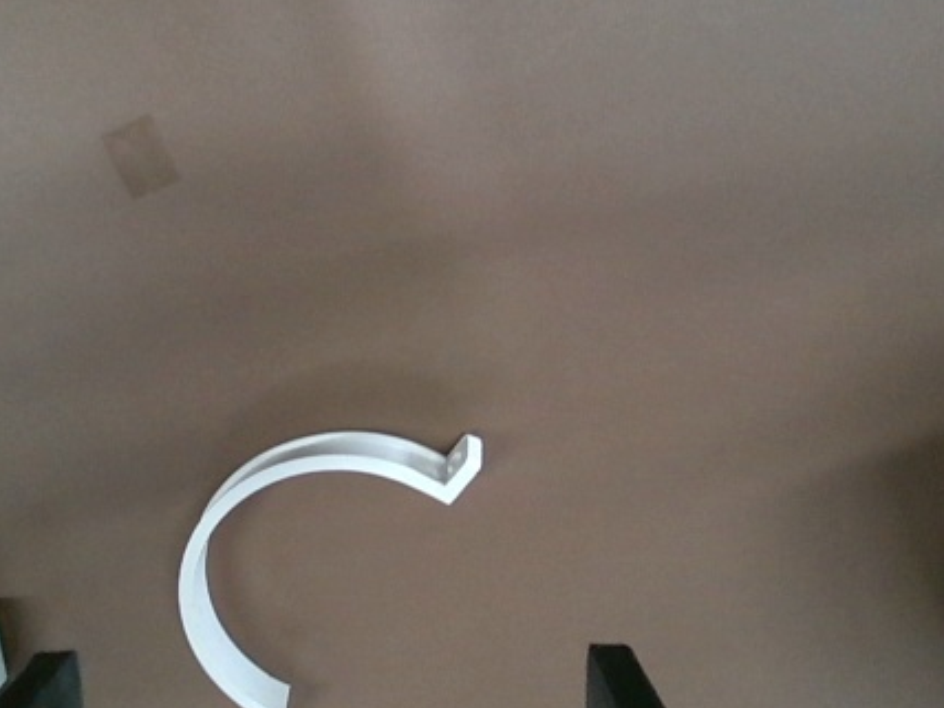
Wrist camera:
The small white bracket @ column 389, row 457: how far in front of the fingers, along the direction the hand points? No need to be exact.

22 centimetres

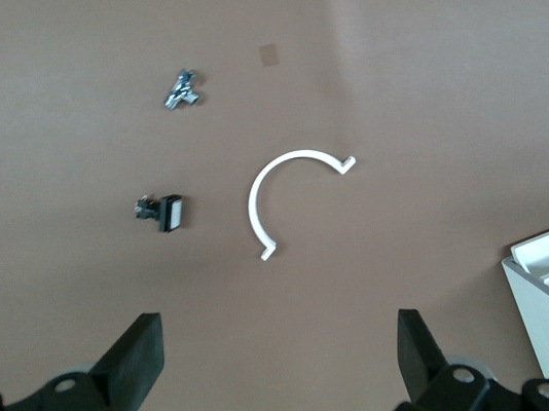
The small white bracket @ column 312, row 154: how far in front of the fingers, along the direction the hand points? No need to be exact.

42 centimetres

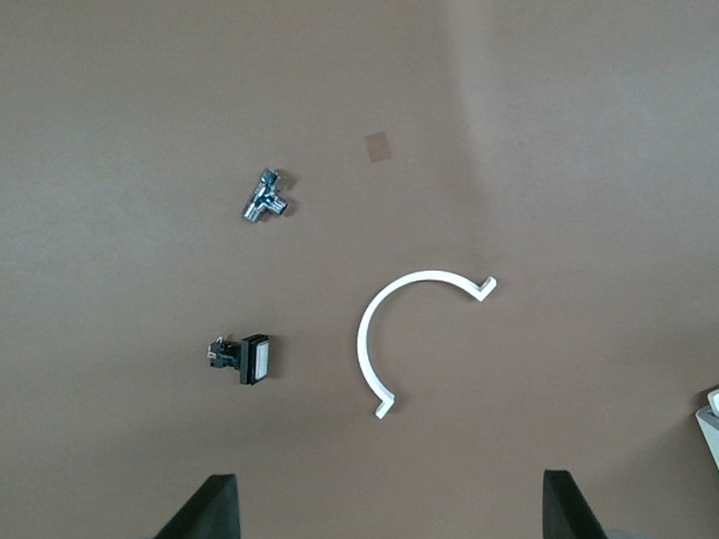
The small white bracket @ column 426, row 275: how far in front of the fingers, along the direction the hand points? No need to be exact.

41 centimetres

